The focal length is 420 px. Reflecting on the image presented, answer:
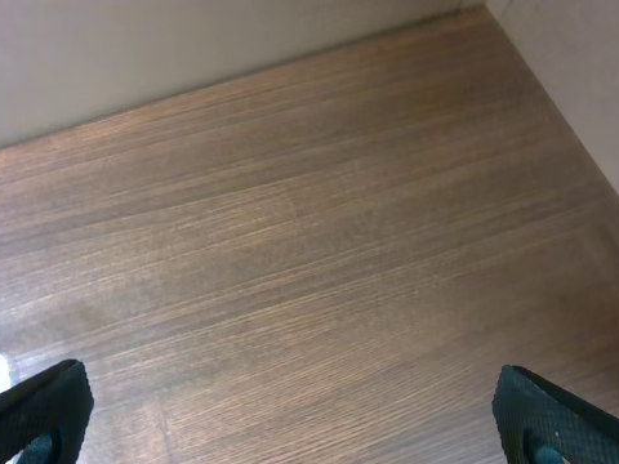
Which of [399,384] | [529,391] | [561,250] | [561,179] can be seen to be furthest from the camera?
[561,179]

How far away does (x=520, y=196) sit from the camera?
434mm

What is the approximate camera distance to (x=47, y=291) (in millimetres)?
368

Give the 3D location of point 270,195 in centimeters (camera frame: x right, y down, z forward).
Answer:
(-4.0, -3.6, 41.5)

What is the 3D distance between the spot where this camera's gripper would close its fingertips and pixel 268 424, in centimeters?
28.2

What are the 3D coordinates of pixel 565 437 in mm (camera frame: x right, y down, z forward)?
(44, 35, 73)

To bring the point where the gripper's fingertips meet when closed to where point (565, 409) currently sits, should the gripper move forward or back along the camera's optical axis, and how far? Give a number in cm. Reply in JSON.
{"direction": "back", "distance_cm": 2.1}

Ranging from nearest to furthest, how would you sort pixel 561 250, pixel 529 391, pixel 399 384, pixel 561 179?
pixel 529 391 → pixel 399 384 → pixel 561 250 → pixel 561 179

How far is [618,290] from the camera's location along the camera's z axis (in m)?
0.41

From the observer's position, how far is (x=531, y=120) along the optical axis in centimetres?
46.7

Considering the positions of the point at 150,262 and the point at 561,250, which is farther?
the point at 561,250

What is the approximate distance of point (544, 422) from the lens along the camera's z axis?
0.258ft

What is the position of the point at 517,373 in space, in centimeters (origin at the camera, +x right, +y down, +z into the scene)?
(4.3, 2.9, 8.9)

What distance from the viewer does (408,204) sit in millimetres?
422

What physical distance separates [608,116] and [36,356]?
585mm

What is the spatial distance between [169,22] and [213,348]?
0.962 ft

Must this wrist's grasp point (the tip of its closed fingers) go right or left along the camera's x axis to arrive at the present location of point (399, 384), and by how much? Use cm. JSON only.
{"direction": "right", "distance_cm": 8.1}

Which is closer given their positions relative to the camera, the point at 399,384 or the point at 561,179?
the point at 399,384

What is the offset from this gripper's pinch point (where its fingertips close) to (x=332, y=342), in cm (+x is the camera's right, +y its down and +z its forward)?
(2.4, 6.3, 27.7)

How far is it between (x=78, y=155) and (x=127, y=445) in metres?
0.28

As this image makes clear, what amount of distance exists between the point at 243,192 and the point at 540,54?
0.37m

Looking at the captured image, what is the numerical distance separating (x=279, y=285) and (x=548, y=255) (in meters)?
0.26

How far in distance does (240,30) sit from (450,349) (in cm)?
36.2

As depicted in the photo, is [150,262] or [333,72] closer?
[150,262]

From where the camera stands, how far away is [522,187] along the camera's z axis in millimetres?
437

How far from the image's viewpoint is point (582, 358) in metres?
0.38

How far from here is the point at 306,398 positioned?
0.35 meters
